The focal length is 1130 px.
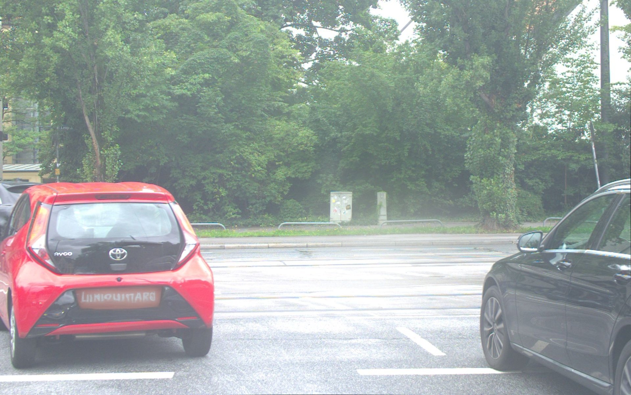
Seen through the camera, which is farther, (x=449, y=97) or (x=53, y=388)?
(x=449, y=97)

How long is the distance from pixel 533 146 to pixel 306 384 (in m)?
30.8

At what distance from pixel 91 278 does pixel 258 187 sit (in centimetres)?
2912

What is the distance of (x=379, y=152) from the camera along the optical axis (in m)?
38.1

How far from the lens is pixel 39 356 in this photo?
840 centimetres

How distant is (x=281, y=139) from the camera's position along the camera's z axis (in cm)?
3849

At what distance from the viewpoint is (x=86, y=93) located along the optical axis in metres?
31.1

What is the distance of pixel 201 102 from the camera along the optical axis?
3707cm

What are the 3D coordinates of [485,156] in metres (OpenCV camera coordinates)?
(4.84, -1.04, 31.68)

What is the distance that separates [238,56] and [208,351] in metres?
29.4

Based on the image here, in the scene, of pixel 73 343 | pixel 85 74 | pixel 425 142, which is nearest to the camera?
pixel 73 343

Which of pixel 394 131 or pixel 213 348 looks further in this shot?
pixel 394 131

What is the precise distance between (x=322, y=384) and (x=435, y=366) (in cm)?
118

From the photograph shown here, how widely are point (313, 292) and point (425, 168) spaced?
2357cm

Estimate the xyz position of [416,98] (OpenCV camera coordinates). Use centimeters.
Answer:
(344, -315, 3772)

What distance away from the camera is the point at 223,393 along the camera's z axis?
8.00 meters

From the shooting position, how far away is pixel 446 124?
37761 mm

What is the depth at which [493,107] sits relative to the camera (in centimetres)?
3157

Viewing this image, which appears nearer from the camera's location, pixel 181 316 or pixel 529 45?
pixel 181 316

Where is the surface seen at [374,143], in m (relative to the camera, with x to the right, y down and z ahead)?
(2.08, -1.71, 38.29)

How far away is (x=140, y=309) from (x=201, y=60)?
96.5 feet

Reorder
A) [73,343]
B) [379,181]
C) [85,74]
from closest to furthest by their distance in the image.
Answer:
[73,343], [85,74], [379,181]

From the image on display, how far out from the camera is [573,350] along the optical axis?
6.88m
